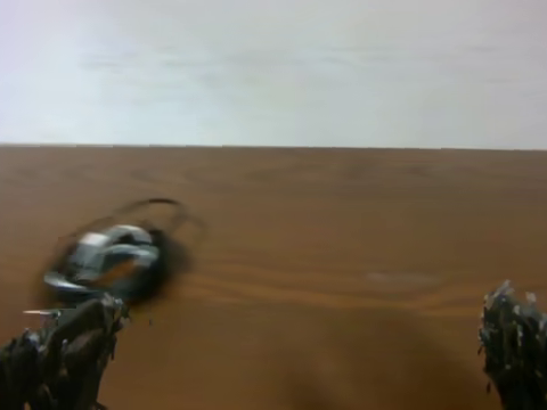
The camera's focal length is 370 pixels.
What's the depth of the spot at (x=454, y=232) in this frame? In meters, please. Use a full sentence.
Looking through the camera, the spot at (x=454, y=232) is about 0.390 m away.
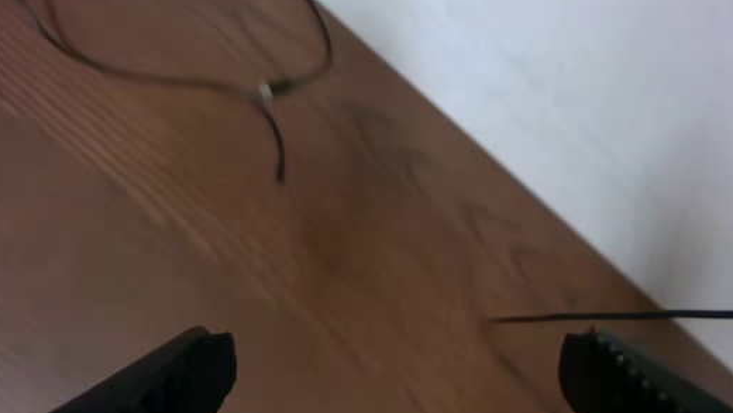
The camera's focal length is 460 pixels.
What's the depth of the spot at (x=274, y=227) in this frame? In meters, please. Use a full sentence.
Looking through the camera, the spot at (x=274, y=227) is about 0.500 m away.
